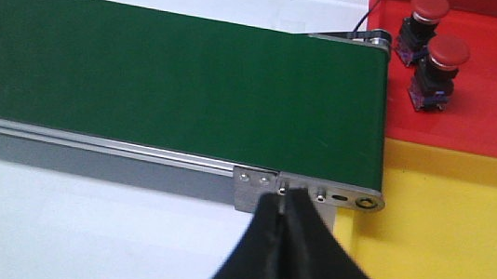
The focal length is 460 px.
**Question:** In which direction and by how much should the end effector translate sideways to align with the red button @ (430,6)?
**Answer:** Right: 14.4 centimetres

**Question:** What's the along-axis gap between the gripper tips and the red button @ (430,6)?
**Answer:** 36.5 centimetres

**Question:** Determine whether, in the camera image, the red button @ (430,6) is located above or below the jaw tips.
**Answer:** Above

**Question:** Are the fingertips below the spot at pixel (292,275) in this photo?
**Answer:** No

